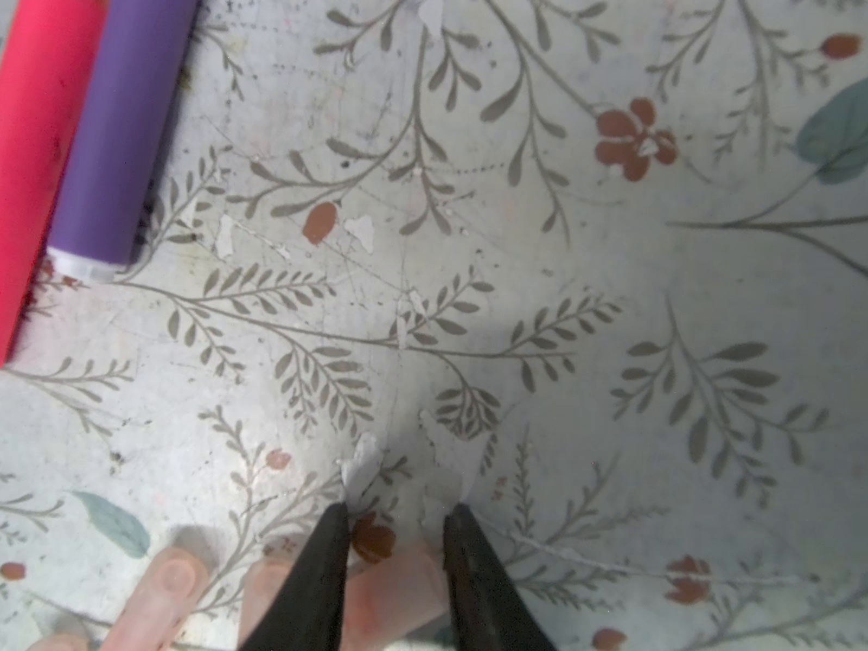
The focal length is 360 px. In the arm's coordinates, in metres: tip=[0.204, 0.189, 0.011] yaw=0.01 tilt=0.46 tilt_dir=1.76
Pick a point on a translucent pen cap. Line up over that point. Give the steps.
Translucent pen cap: pixel (392, 598)
Where the gripper would land: (395, 520)
Gap right in the image ≈ -0.001 m
Gap up in the image ≈ -0.020 m
Image right, in the arm's axes = (cos(yaw), sin(yaw)) = (cos(0.01), sin(0.01)) = (1.000, 0.010)
Image up, in the arm's axes = (-sin(yaw), cos(yaw)) = (-0.010, 1.000)
Move = gap right × image right + gap up × image up = -0.001 × (1.000, 0.010) + (-0.020) × (-0.010, 1.000) = (-0.001, -0.020) m
New position = tip + move = (0.204, 0.189) + (-0.001, -0.020) = (0.203, 0.169) m
Distance to move = √((-0.001)² + (-0.020)²) = 0.02002 m
Lined up already (within 0.02 m)? 0.02002 ≥ 0.02, so no
